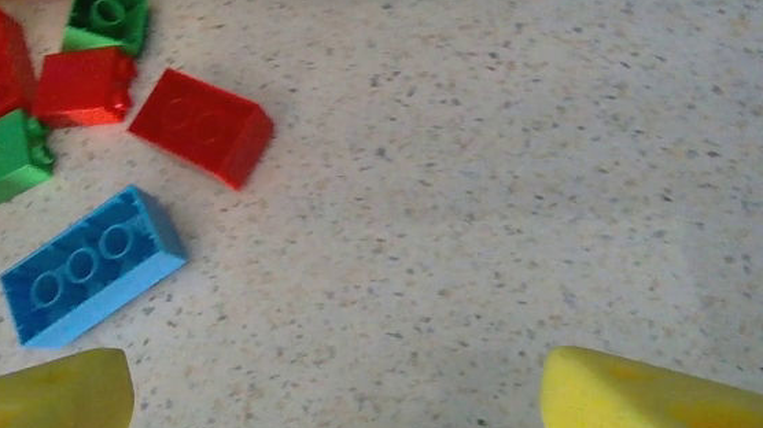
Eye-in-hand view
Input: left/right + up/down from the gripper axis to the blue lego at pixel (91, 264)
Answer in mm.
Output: 92 millimetres left / 49 millimetres down
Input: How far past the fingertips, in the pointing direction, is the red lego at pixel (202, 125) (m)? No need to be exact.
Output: approximately 0.13 metres
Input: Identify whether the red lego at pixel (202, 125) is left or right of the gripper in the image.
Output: left
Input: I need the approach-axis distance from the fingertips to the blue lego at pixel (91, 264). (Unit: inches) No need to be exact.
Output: approximately 4 inches
